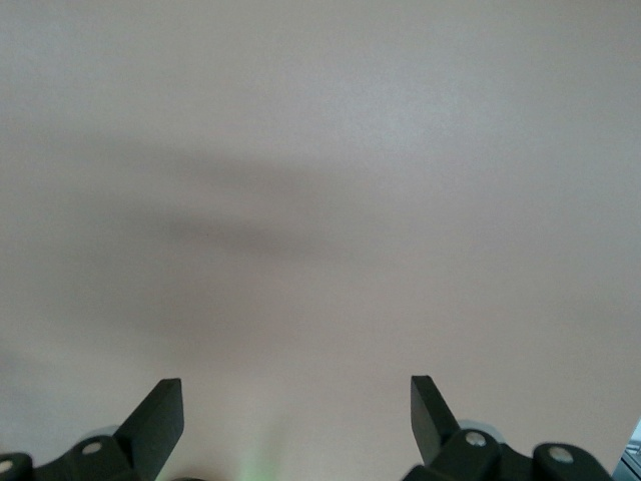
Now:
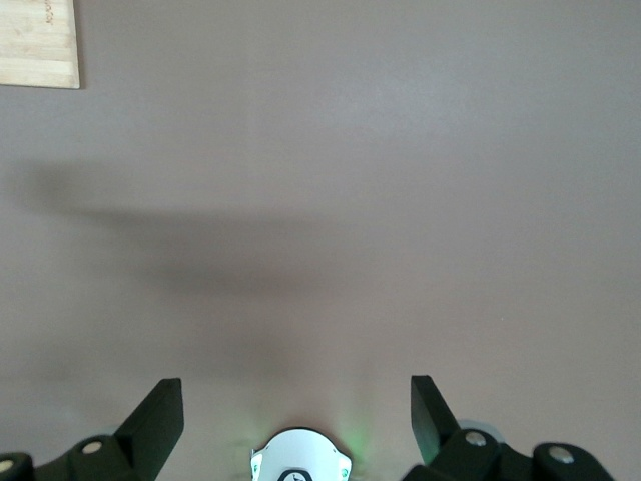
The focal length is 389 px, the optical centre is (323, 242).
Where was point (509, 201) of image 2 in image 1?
[457, 282]
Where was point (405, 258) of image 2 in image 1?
[335, 323]
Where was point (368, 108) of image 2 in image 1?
[318, 154]
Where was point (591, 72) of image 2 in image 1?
[568, 161]
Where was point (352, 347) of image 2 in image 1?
[264, 406]
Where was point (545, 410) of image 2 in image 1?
out of view
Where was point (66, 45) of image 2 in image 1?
out of view
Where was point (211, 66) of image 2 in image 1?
[142, 70]
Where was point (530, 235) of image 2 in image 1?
[473, 321]
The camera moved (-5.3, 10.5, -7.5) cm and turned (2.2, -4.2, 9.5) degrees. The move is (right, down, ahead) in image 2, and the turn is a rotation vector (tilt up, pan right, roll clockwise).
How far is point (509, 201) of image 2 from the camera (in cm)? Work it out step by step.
Same point in image 1: (457, 282)
Lens distortion: small
Corrected for the turn = (457, 282) rotated by (-2.2, 4.2, -9.5) degrees = (496, 273)
Shift in y = 273 − 201 = 72 px
Pixels from centre = 273 − 242 = 31 px
Depth = (focal length × move down − pixels from centre × move ahead) ÷ shift = (389 × 10.5 − 31 × (-7.5)) ÷ 72 = (4084.5 − (-232.5)) ÷ 72 = 4317 ÷ 72 = 60.0 cm
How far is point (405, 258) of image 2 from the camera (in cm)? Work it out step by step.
Same point in image 1: (335, 323)
Lens distortion: small
Corrected for the turn = (335, 323) rotated by (-2.2, 4.2, -9.5) degrees = (378, 334)
Shift in y = 334 − 258 = 76 px
Pixels from centre = 334 − 242 = 92 px
Depth = (focal length × move down − pixels from centre × move ahead) ÷ shift = (389 × 10.5 − 92 × (-7.5)) ÷ 76 = (4084.5 − (-690)) ÷ 76 = 4774.5 ÷ 76 = 62.8 cm
